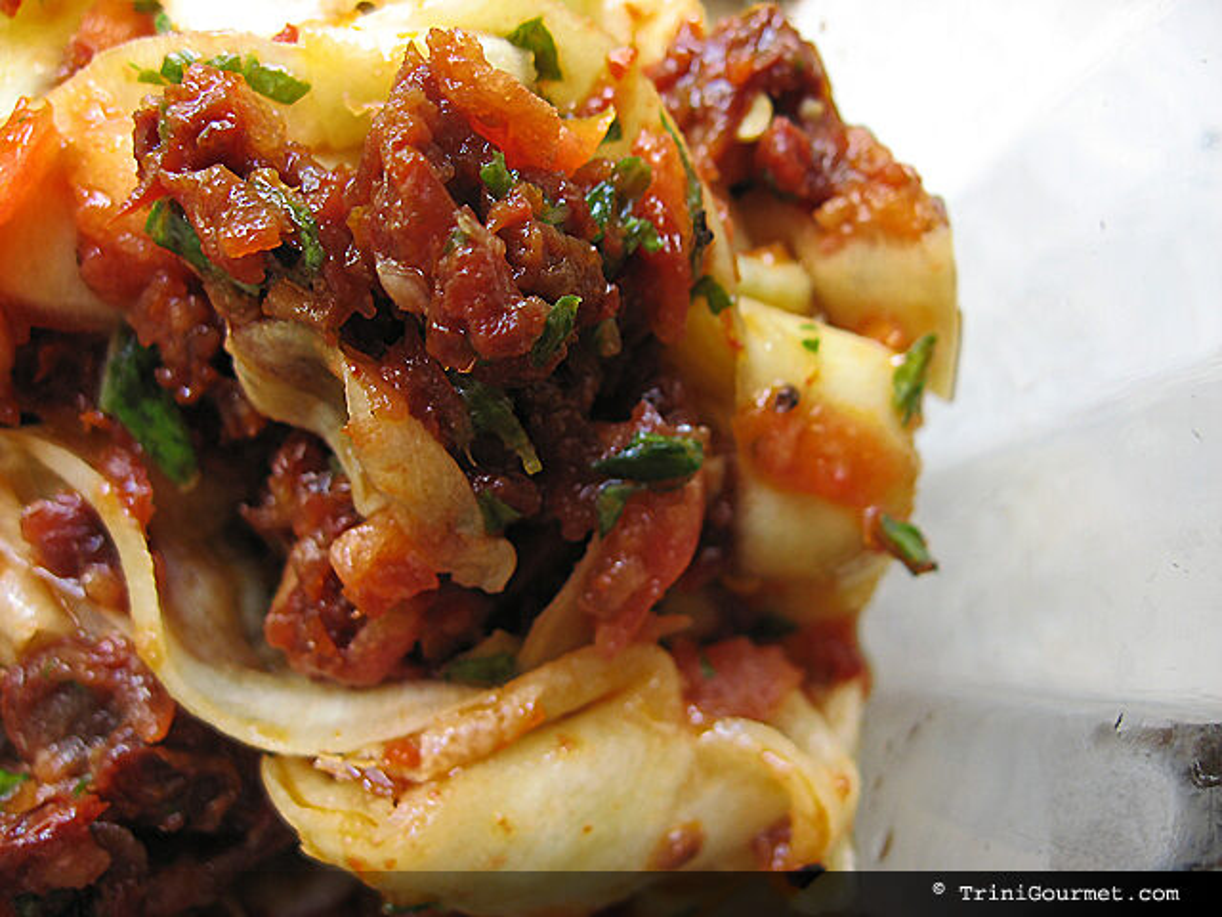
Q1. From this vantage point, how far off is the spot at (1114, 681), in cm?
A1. around 13.4 centimeters

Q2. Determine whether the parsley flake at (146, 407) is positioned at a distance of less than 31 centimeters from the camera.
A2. yes

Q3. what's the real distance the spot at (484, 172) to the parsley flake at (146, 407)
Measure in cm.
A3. around 3.7 centimeters

